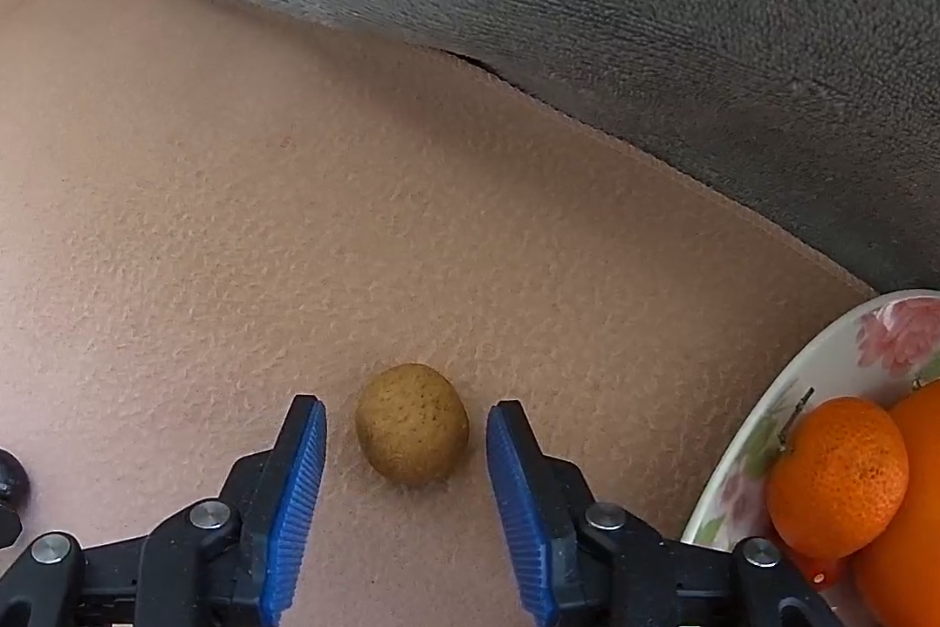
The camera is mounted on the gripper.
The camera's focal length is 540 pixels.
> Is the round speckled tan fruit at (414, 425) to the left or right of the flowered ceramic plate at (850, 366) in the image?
left
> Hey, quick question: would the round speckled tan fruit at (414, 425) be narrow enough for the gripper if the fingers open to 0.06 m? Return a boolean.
true
